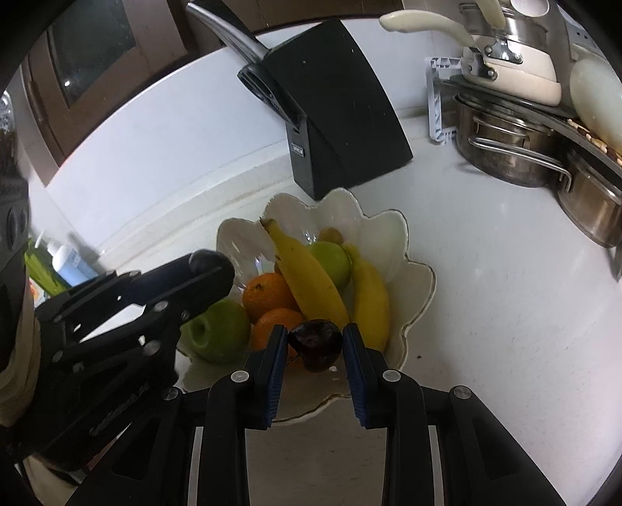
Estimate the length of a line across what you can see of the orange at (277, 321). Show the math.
Real size: about 3.7 cm
Endpoints: (250, 340), (294, 310)
Apparent size = sqrt((294 - 250)^2 + (340 - 310)^2) = 53 px
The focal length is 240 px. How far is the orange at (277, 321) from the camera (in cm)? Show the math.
Depth = focal length * real size / apparent size = 240 * 3.7 / 53 = 16.8 cm
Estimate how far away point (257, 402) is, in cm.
7.0
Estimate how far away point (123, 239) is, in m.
0.346
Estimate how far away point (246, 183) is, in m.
0.361
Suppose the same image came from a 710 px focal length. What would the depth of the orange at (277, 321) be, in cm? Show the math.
Depth = focal length * real size / apparent size = 710 * 3.7 / 53 = 49.6 cm
